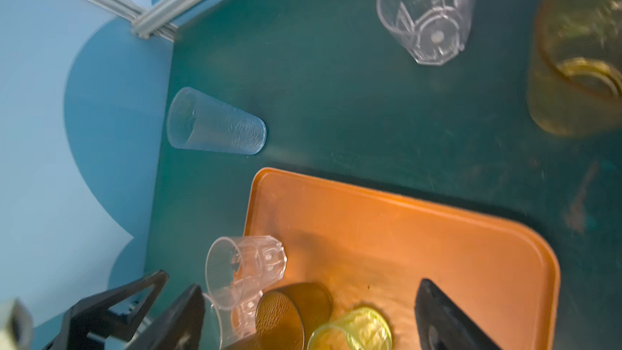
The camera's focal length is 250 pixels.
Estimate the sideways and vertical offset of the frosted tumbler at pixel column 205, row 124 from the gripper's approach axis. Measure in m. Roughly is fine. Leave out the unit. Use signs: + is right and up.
-0.13, -0.03

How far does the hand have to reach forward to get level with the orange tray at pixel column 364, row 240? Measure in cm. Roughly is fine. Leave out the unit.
17

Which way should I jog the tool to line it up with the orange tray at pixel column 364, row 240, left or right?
right

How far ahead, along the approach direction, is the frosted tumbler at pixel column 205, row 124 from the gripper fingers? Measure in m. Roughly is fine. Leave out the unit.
0.26

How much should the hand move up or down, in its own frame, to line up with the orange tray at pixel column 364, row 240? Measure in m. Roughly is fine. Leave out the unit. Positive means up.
-0.14

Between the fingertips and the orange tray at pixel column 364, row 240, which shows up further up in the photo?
the orange tray at pixel column 364, row 240

